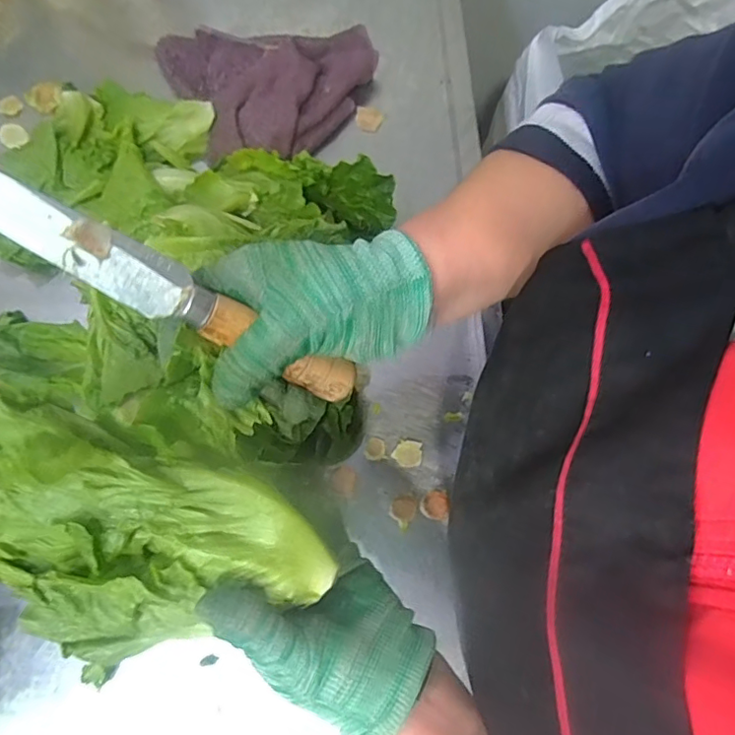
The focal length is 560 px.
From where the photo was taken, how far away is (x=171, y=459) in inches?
9.41

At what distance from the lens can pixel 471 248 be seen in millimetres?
275

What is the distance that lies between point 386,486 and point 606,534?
0.264 m

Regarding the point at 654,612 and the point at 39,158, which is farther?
the point at 39,158

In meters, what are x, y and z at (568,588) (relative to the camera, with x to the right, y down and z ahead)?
(0.078, 0.085, 0.215)

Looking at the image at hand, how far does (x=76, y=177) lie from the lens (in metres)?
0.471

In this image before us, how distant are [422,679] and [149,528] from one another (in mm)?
147

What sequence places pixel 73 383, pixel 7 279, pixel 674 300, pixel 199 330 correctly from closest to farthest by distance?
pixel 674 300, pixel 199 330, pixel 73 383, pixel 7 279

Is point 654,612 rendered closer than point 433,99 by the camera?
Yes

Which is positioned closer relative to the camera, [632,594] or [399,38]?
[632,594]

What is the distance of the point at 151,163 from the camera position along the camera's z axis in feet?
1.647

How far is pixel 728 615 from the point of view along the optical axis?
0.607 ft

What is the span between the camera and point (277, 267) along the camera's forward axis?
250 millimetres

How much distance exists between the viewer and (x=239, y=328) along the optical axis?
9.75 inches

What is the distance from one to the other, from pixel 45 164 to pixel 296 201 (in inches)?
8.73

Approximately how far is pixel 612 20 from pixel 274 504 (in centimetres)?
64.0

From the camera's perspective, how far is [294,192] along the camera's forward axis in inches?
17.06

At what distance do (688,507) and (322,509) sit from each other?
30.9 centimetres

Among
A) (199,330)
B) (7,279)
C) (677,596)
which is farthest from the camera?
(7,279)

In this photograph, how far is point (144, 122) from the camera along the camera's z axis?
1.656ft

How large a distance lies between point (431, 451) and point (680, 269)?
0.929ft

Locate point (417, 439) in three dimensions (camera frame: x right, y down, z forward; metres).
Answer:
(0.042, 0.061, 0.465)

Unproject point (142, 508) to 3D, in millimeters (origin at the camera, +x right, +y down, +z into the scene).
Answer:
(-96, 60, 238)
